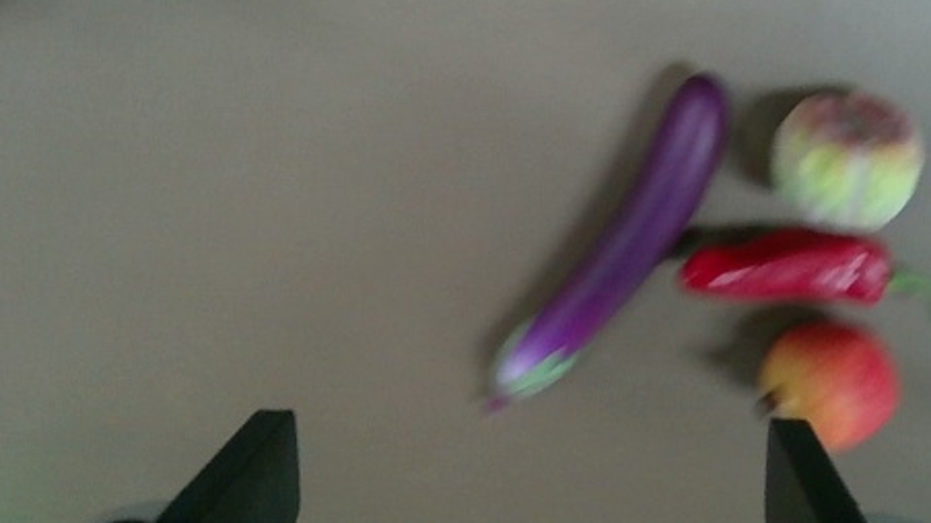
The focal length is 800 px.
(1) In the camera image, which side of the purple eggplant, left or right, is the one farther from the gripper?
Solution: right
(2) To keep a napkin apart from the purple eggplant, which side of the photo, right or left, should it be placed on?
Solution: left
